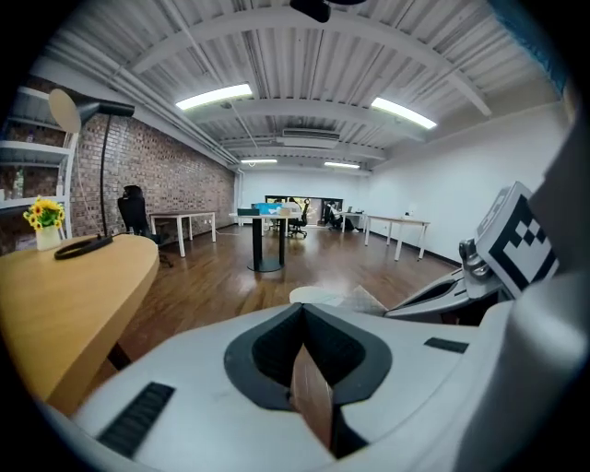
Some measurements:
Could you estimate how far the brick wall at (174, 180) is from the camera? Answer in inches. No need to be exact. About 98 inches
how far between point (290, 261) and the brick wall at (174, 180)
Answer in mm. About 3204 millimetres
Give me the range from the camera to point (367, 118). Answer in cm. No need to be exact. About 220 centimetres
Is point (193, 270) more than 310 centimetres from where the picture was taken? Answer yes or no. No
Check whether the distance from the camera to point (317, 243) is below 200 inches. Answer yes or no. Yes
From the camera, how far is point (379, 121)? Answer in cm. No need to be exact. About 220 centimetres
